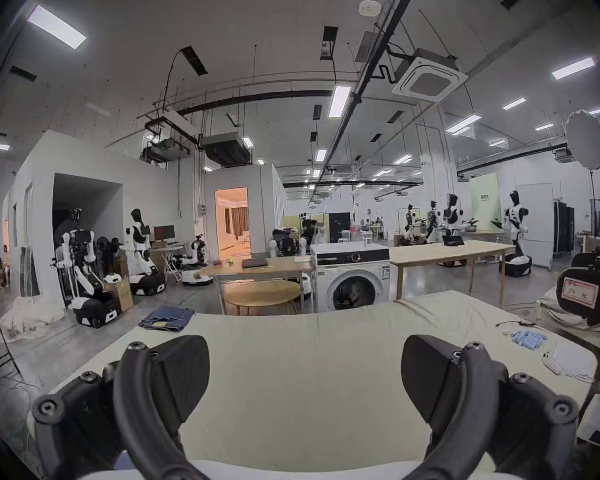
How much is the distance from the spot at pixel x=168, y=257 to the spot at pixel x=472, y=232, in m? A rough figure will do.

6.94

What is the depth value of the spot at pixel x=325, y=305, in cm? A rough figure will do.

150

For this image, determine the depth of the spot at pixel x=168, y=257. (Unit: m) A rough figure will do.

3.90

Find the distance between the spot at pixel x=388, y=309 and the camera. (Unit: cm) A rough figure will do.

100

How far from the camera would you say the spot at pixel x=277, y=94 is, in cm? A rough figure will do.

334

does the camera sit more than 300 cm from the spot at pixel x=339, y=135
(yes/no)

yes

